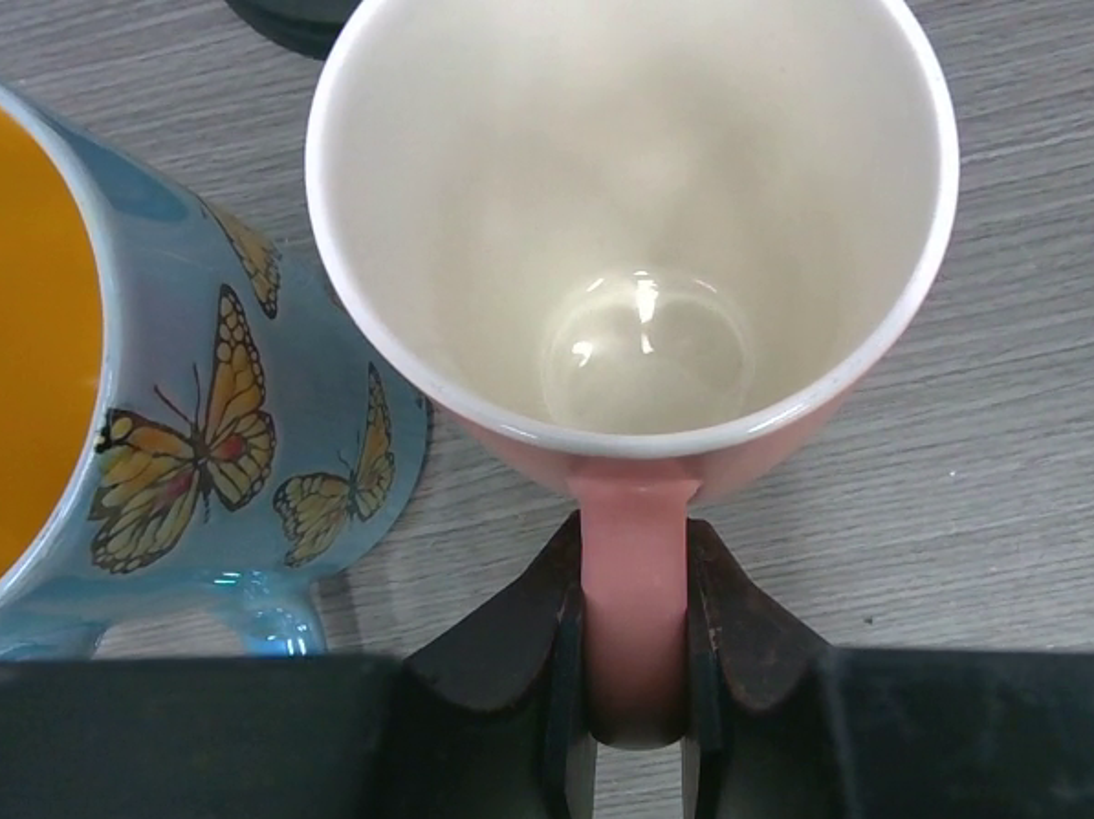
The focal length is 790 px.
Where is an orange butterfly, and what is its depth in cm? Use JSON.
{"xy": [167, 466], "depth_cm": 11.2}
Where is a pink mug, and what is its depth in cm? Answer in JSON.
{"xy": [631, 184], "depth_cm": 15.2}
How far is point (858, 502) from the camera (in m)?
0.20
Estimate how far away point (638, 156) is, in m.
0.15
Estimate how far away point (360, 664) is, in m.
0.04
